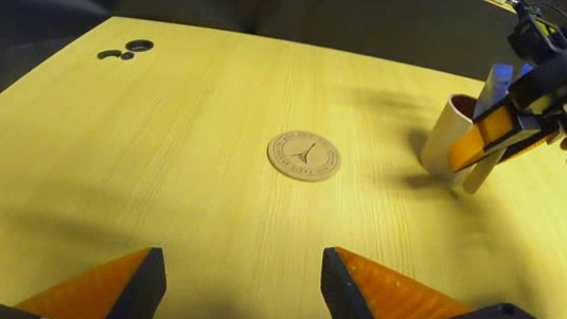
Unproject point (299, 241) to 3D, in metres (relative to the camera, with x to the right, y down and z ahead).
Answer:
(0.016, 0.089, 0.316)

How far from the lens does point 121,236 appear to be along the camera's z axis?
0.279 m

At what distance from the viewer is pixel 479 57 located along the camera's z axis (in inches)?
25.03

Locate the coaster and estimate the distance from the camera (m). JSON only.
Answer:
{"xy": [303, 155], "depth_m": 0.409}

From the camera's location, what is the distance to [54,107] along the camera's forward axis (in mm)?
383

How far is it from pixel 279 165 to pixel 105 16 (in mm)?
578

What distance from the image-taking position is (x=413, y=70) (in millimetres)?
663

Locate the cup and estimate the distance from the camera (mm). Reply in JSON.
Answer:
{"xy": [444, 131], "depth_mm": 390}

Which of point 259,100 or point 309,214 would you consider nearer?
point 309,214

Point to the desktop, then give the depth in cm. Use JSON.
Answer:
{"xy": [166, 161], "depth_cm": 36.0}

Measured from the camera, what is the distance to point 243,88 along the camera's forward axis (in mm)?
499

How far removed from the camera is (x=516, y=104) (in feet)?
0.775

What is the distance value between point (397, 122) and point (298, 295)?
1.125 ft

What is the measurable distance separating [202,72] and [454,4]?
0.506m

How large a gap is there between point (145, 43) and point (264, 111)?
0.296m

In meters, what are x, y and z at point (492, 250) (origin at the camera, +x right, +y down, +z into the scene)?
(0.243, 0.131, 0.330)

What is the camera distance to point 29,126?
0.346m

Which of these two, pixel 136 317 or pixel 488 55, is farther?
pixel 488 55

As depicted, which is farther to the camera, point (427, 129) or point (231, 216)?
point (427, 129)

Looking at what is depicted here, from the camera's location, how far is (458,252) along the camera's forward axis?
0.326 metres
